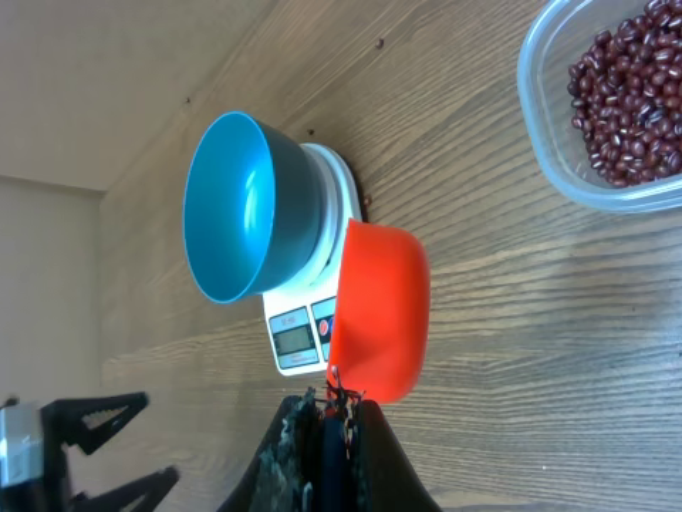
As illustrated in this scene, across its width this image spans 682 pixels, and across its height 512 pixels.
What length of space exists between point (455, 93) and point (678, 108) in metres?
0.171

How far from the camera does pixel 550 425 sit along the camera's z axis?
28.7 cm

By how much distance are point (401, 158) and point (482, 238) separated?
0.105 meters

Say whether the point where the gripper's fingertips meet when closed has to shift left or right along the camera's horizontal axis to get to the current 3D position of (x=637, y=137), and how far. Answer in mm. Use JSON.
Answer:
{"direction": "right", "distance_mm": 142}

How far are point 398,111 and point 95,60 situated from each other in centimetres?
46.0

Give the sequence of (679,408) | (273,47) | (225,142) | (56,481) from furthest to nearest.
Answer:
(273,47)
(225,142)
(56,481)
(679,408)

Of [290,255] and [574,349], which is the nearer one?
[574,349]

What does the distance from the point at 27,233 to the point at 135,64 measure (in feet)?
1.734

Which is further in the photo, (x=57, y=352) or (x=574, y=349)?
(x=57, y=352)

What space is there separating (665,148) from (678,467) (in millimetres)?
164

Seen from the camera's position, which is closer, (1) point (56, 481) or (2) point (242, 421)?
(1) point (56, 481)

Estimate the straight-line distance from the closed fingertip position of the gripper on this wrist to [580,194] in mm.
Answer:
171

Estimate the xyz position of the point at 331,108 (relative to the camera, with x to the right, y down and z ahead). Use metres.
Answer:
(-0.009, -0.147, 0.460)

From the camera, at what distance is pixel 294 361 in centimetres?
46.0

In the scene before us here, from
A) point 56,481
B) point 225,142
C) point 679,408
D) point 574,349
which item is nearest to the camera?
point 679,408

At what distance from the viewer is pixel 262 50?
56.4cm

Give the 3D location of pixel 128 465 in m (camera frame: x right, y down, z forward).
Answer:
(-0.390, 0.385, 0.847)

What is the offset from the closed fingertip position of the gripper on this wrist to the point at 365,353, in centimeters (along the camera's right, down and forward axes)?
(0.6, -0.6, 3.8)

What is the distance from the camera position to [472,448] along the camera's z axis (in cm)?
32.6

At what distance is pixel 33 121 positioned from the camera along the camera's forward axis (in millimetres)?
736

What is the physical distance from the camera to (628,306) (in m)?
0.257

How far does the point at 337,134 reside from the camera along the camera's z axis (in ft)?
1.484

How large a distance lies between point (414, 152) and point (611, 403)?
0.744 ft

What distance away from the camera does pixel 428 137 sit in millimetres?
368

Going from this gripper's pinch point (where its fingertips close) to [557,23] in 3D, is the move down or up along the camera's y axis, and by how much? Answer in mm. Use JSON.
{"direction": "up", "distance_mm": 151}

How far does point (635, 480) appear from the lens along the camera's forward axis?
9.87 inches

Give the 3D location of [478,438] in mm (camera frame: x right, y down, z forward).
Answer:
(97, 129, 324)
